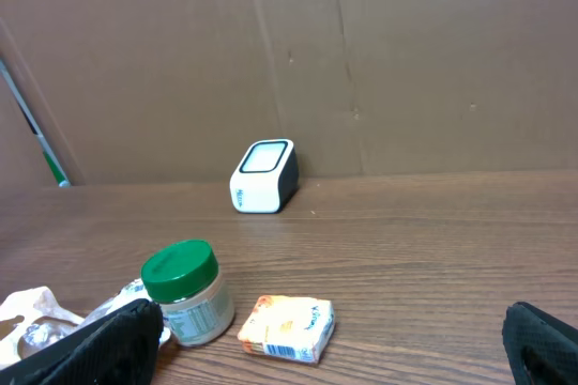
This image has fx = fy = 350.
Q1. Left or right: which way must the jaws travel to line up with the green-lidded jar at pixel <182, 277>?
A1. left

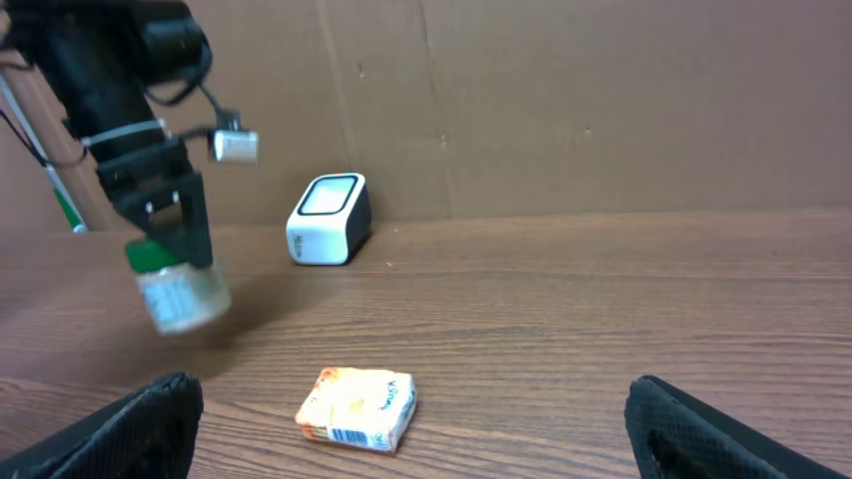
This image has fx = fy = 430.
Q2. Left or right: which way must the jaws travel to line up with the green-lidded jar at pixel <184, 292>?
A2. left

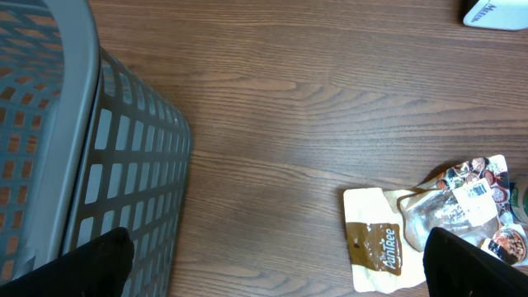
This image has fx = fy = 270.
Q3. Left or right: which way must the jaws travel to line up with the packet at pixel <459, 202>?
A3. right

